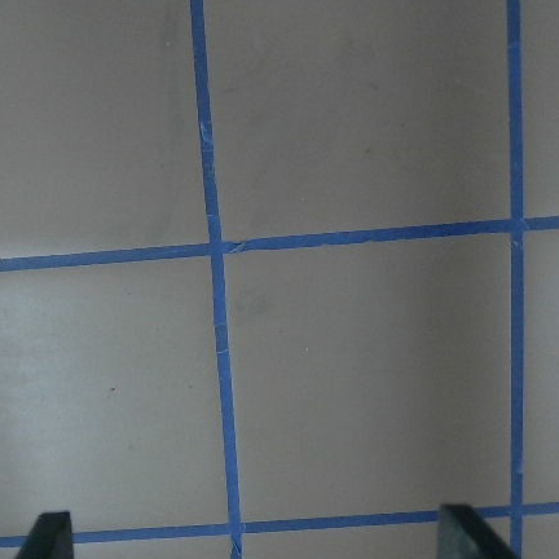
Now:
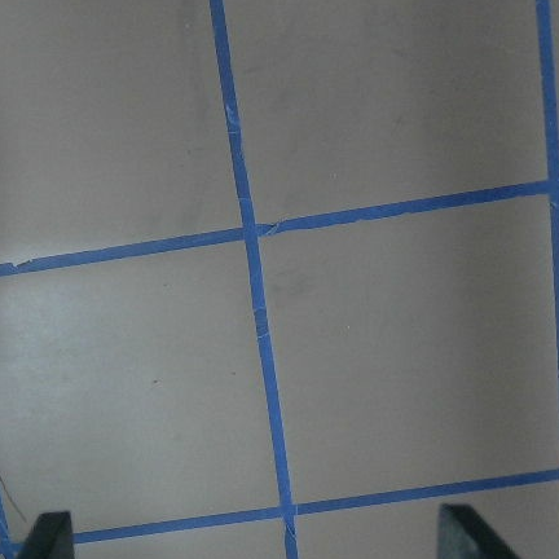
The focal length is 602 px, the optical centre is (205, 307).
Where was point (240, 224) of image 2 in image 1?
[206, 240]
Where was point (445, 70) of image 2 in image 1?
[415, 106]
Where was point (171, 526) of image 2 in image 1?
[119, 535]
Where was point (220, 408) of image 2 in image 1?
[176, 420]
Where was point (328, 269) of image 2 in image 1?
[290, 291]
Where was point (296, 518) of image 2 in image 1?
[244, 536]
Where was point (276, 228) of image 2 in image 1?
[242, 246]
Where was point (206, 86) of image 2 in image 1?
[182, 103]
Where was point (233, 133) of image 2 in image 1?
[206, 151]
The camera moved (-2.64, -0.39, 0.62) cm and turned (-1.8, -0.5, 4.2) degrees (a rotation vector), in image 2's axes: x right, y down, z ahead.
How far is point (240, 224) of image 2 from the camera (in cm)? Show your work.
In image 1: (206, 240)
Lens distortion: small
With the camera's turn undone = (206, 240) rotated by (1.8, 0.5, -4.2) degrees = (206, 221)
Parallax in x = 206 - 240 = -34 px
Pixels from centre = 206 - 205 = 1 px
Depth = (focal length × move right - pixels from centre × move ahead) / parallax = (602 × (-2.64) - 1 × 0.62) / (-34) = (-1589.28 - 0.62) / (-34) = -1589.9 / (-34) = 46.8 cm
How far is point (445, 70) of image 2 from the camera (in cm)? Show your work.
In image 1: (415, 106)
Lens distortion: small
With the camera's turn undone = (415, 106) rotated by (1.8, 0.5, -4.2) degrees = (407, 69)
Parallax in x = 407 - 445 = -38 px
Pixels from centre = 407 - 205 = 202 px
Depth = (focal length × move right - pixels from centre × move ahead) / parallax = (602 × (-2.64) - 202 × 0.62) / (-38) = (-1589.28 - 125.24) / (-38) = -1714.52 / (-38) = 45.1 cm
